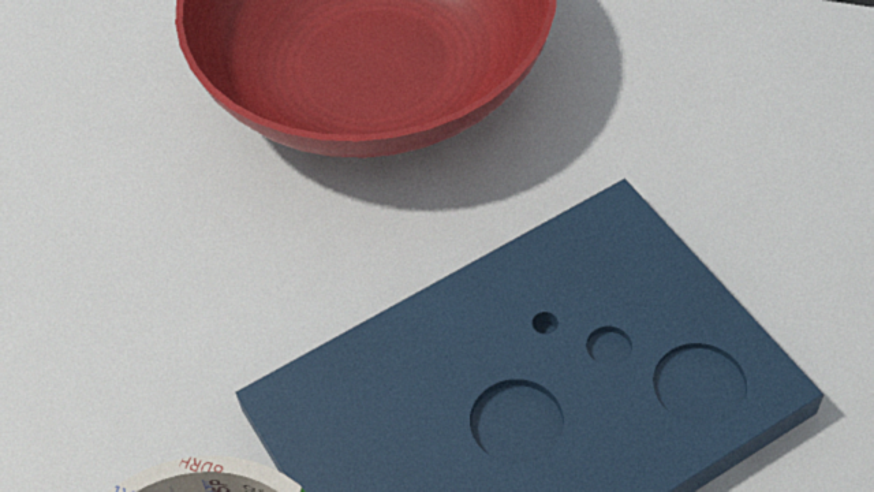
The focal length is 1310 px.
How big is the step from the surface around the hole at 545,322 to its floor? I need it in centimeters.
approximately 0.8 cm
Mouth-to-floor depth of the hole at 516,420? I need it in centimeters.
approximately 0.5 cm
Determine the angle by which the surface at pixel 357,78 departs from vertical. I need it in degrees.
approximately 90 deg
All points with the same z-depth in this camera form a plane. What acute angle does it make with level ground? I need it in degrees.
approximately 35 deg
